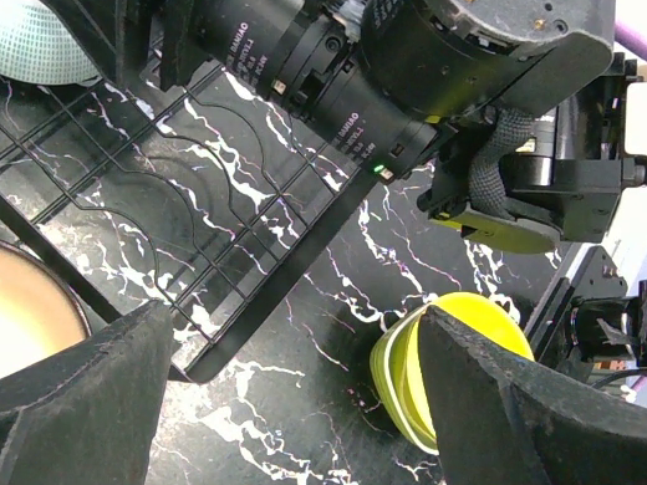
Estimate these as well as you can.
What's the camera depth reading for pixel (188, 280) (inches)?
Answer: 13.9 inches
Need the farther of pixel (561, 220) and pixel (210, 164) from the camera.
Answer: pixel (210, 164)
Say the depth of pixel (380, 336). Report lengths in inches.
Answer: 16.9 inches
